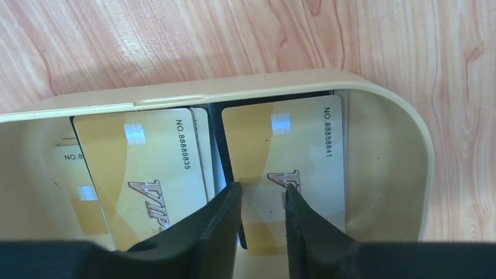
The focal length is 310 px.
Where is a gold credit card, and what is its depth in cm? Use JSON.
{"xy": [282, 133], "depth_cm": 13.6}
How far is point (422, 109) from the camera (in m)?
0.154
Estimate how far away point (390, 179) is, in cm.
15.4
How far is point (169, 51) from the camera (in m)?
0.141
